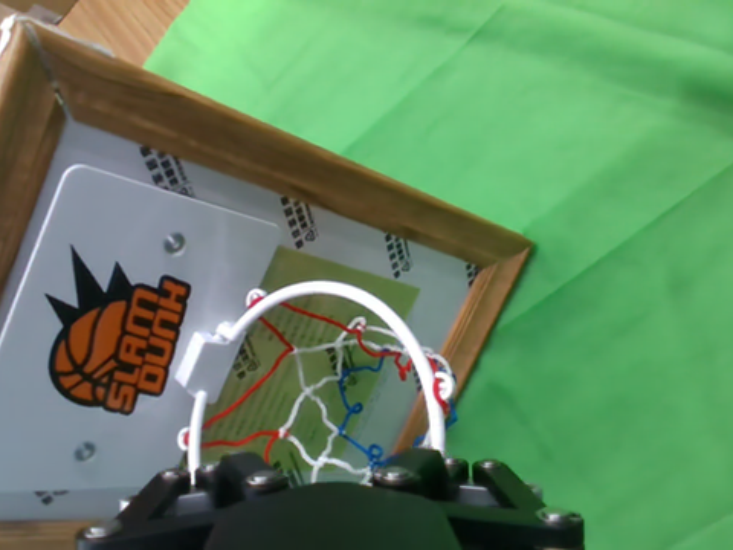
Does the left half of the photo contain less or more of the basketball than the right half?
more
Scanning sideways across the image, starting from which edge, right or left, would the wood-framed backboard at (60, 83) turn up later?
right
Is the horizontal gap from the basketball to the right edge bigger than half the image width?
yes
